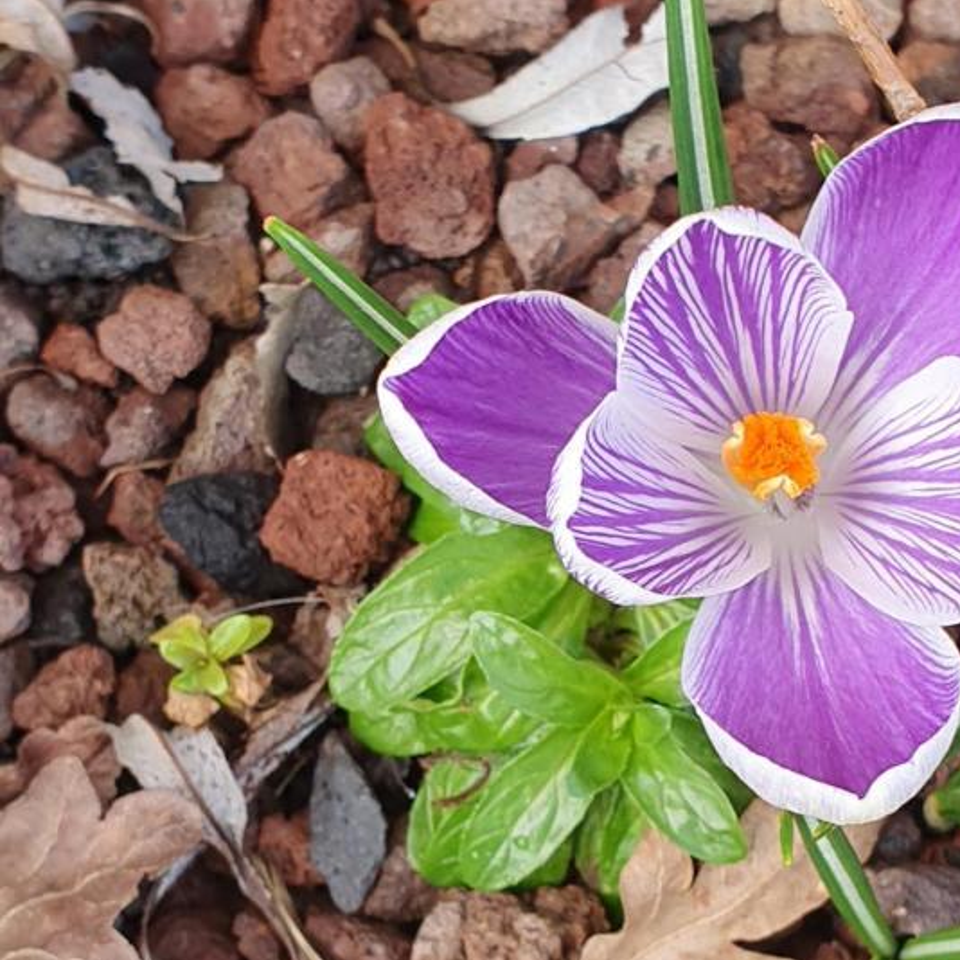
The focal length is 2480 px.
Checking the crocus flower seen at x=790, y=441 against the small plant sprout seen at x=213, y=666, the farther from the camera turns out to be the small plant sprout.
The estimated depth of the gray stone seen at x=346, y=826 from the camera is 320mm.
By my estimate, the green leaf seen at x=691, y=63 is 275mm from the camera.
The depth of the red lava rock seen at x=506, y=950 is 314mm.
The camera's distance to point x=847, y=430 comes out to 271mm.
The fallen leaf seen at x=700, y=951 is at a depth of 316mm.
